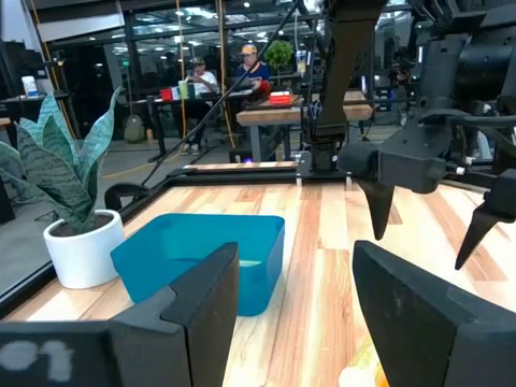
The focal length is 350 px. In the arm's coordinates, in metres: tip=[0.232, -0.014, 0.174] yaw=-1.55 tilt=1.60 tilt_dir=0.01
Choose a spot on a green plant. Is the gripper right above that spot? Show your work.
Green plant: at (61, 167)
Going straight down, the gripper lands: below the image
Gap right in the image ≈ -0.245 m
Gap up in the image ≈ 0.283 m
Image right, in the arm's axes = (cos(yaw), sin(yaw)) = (cos(-1.55), sin(-1.55)) = (0.021, -1.000)
Image up, in the arm's axes = (-sin(yaw), cos(yaw)) = (1.000, 0.021)
Move = gap right × image right + gap up × image up = -0.245 × (0.021, -1.000) + 0.283 × (1.000, 0.021) = (0.278, 0.251) m
Goal = tip + move = (0.232, -0.014) + (0.278, 0.251) = (0.510, 0.237) m
Length of the move = √(0.278² + 0.251²) = 0.375 m
Lined up (within 0.02 m)? 0.375 ≥ 0.02, so no
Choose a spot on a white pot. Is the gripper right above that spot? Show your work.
White pot: at (80, 253)
Going straight down, the gripper lands: below the image
Gap right in the image ≈ -0.256 m
Gap up in the image ≈ 0.294 m
Image right, in the arm's axes = (cos(yaw), sin(yaw)) = (cos(-1.55), sin(-1.55)) = (0.021, -1.000)
Image up, in the arm's axes = (-sin(yaw), cos(yaw)) = (1.000, 0.021)
Move = gap right × image right + gap up × image up = -0.256 × (0.021, -1.000) + 0.294 × (1.000, 0.021) = (0.289, 0.262) m
Goal = tip + move = (0.232, -0.014) + (0.289, 0.262) = (0.521, 0.248) m
Length of the move = √(0.289² + 0.262²) = 0.390 m
Lined up (within 0.02 m)? 0.390 ≥ 0.02, so no
